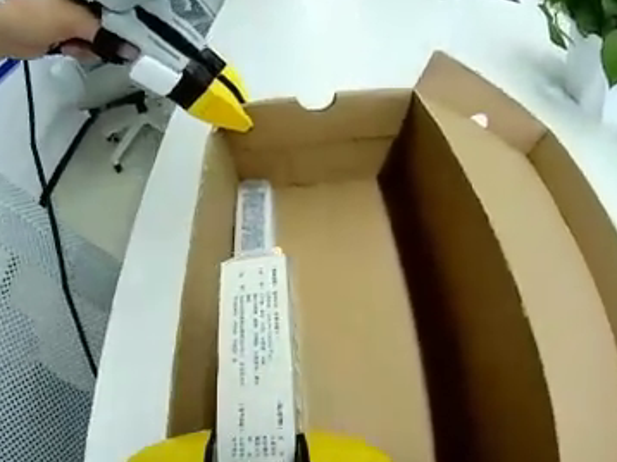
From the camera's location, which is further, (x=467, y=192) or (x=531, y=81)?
(x=531, y=81)

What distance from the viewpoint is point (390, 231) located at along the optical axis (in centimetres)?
28.0

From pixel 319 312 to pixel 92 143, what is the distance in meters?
2.159

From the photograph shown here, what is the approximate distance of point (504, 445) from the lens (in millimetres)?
133

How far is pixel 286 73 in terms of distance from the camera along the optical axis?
488 millimetres

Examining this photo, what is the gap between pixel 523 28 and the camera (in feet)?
2.212

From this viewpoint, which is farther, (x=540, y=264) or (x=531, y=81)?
(x=531, y=81)

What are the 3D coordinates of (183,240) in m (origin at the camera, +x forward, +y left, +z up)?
(0.294, 0.105, -0.007)

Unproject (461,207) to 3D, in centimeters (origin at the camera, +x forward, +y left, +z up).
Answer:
(20.2, -9.1, 1.6)

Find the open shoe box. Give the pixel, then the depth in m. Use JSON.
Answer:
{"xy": [428, 299], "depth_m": 0.236}

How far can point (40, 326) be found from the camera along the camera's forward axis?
0.213 meters

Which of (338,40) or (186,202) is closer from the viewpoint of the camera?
(186,202)

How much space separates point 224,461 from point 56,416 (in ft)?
0.689

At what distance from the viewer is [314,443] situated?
0.306ft

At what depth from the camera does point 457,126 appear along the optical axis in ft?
0.804

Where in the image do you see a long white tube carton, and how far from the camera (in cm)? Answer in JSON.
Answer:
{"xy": [261, 385], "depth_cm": 11.2}

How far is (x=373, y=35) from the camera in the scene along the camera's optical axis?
1.909 ft

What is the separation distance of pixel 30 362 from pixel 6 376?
24mm
